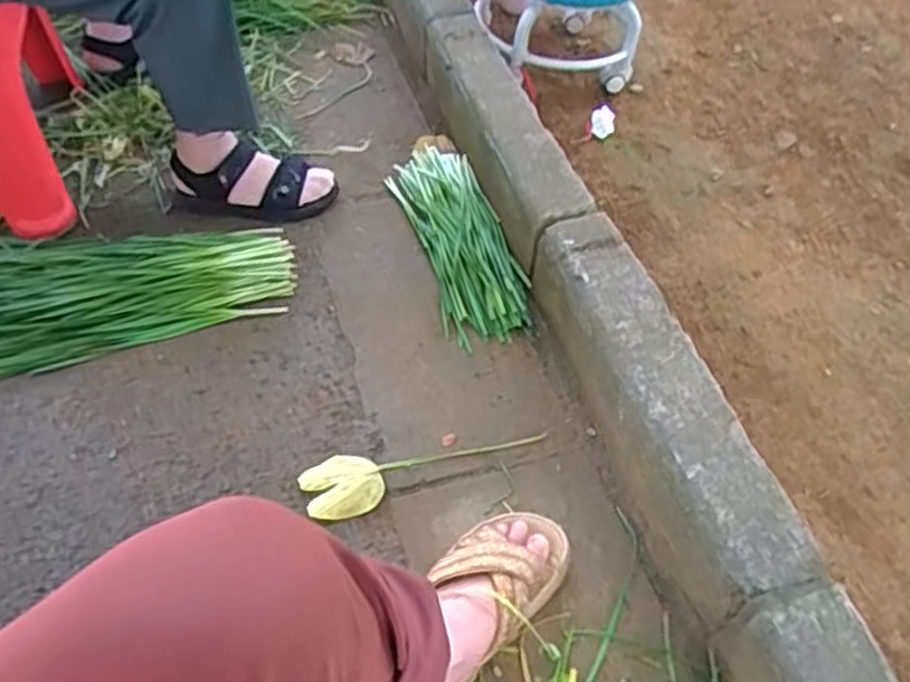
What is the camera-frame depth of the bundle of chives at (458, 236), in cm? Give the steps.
Edges: (424, 148), (503, 342)
Actual span across the view ≈ 29.2 cm
Span in pixels = √((503 − 424)² + (342 − 148)²) = 209 px
Focal length ≈ 780 px
Depth = focal length × actual span ÷ span in pixels = 780 × 29.2 ÷ 209 = 109.0 cm
